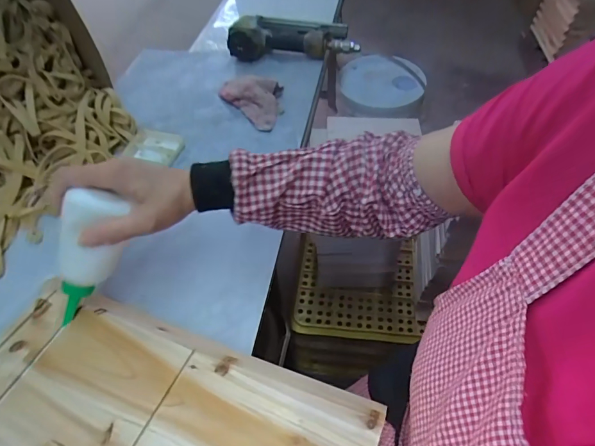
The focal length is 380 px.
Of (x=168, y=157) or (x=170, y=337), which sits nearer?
(x=170, y=337)

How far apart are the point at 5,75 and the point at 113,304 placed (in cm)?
39.5

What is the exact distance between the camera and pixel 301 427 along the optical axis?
1.141 ft

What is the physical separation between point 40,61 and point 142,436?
582 millimetres

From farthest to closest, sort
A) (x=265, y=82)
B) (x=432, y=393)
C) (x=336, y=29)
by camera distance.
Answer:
(x=336, y=29), (x=265, y=82), (x=432, y=393)

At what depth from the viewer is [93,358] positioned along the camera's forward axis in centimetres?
40.4

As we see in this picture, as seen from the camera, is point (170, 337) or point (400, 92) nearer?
point (170, 337)

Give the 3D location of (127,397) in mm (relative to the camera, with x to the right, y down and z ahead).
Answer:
(-162, 168, 378)

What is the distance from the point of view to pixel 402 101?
1.292 m

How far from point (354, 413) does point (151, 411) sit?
19.1cm

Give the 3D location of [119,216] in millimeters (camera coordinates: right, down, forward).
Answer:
(-167, -6, 373)

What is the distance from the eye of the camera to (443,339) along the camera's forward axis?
0.841 ft

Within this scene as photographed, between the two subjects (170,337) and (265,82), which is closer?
(170,337)

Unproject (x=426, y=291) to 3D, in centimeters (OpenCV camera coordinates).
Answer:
(28.1, 15.0, 80.1)

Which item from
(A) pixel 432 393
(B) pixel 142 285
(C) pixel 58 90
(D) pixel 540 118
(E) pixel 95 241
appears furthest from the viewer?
(C) pixel 58 90

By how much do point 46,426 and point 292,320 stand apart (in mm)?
544

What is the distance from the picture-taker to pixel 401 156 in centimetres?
37.0

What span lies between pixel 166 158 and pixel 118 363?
34.2cm

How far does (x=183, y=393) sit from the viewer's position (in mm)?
375

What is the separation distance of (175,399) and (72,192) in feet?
0.716

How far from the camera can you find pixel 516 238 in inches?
9.20

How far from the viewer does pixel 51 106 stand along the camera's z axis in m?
0.601

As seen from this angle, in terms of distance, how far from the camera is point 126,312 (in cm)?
45.2
